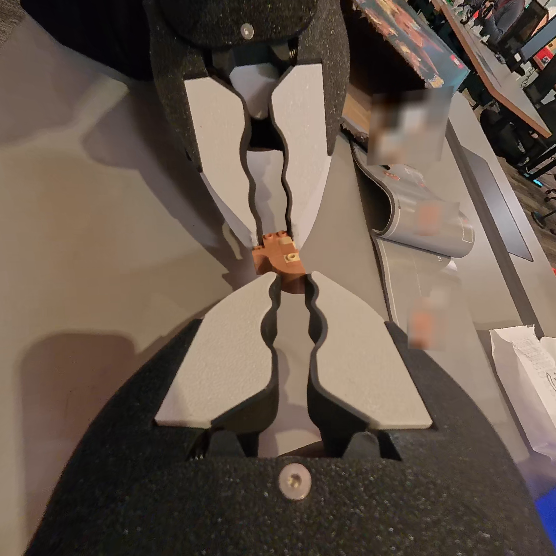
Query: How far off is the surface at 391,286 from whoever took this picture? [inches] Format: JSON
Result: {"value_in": 10.3}
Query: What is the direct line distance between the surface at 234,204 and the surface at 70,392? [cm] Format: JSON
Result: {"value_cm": 12.5}
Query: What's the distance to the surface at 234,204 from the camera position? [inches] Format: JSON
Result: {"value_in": 6.0}
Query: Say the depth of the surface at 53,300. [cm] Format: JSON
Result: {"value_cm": 15.2}
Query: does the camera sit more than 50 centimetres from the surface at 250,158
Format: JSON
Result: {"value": false}
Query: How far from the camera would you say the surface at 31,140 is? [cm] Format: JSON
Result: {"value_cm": 18.9}
